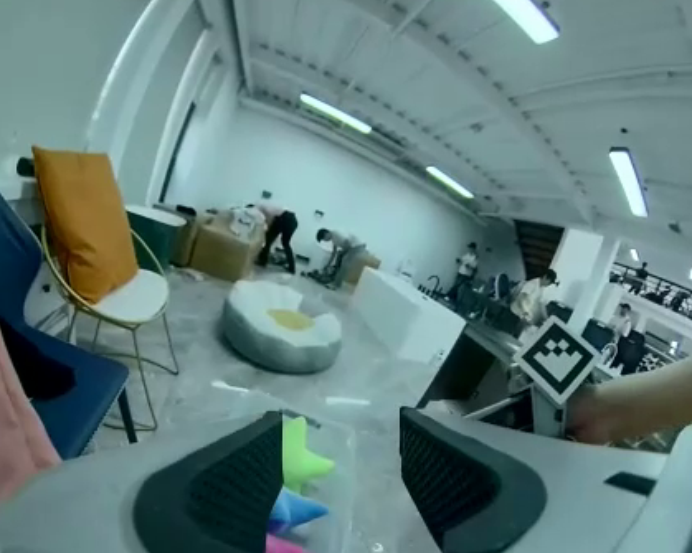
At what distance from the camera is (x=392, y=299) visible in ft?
8.776

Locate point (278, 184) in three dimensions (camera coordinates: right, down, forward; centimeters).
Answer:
(-121.8, -169.5, 433.5)

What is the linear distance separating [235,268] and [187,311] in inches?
35.97

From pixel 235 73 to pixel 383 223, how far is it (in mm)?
3717

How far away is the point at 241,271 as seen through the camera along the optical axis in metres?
2.483

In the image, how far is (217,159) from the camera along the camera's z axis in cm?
384.2

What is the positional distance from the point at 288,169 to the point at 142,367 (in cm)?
412.3

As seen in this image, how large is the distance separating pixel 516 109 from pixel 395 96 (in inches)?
62.07

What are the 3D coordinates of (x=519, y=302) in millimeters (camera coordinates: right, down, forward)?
(2514, 356, 3223)

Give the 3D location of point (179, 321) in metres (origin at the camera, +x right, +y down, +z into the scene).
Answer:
(-1.106, 0.287, 1.453)

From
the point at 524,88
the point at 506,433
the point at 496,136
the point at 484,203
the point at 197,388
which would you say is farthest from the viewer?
the point at 484,203

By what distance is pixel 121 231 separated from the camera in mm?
731

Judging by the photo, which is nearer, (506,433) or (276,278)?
(506,433)

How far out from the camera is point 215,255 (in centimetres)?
237.6

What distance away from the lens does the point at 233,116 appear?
379.8 cm

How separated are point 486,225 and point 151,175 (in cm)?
663.4

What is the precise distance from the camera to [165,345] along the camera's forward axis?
3.897ft

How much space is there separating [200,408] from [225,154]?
4.319 m

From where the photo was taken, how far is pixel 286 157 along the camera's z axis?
4.261m

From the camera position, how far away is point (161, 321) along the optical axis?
1363 mm

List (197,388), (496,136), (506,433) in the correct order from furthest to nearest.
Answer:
(496,136)
(197,388)
(506,433)

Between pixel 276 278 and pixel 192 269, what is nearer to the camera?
pixel 192 269

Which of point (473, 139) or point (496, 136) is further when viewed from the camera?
point (473, 139)
